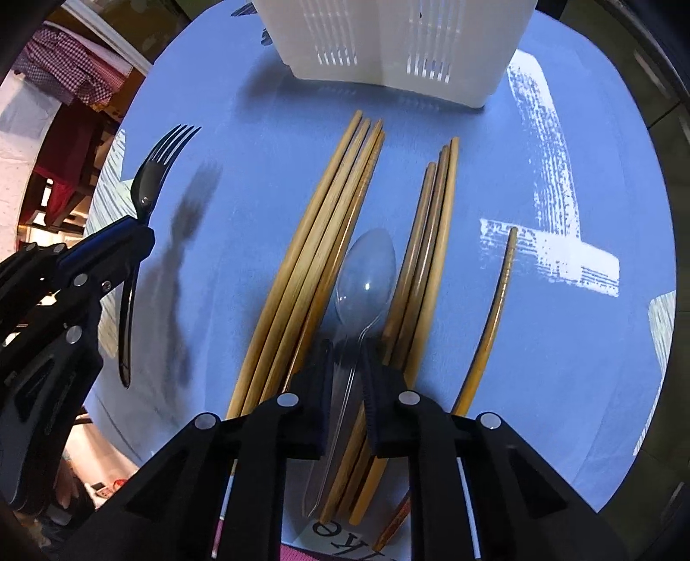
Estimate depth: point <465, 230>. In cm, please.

12.5 cm

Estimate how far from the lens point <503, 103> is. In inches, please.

4.8 in

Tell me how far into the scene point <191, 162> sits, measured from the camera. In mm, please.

153 mm

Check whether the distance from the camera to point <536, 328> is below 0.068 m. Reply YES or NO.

NO

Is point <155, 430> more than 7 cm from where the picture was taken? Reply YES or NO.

YES

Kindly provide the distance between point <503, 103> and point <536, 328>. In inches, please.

5.8 in

